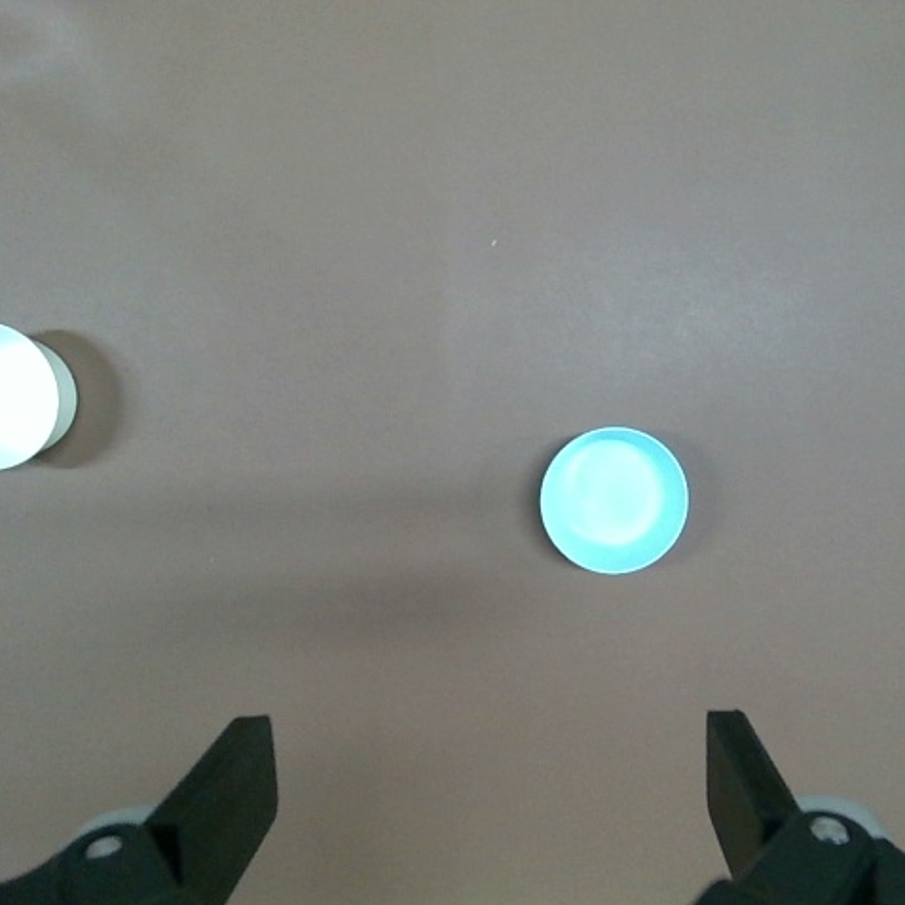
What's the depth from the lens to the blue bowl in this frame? about 25.0 inches
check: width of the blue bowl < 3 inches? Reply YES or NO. NO
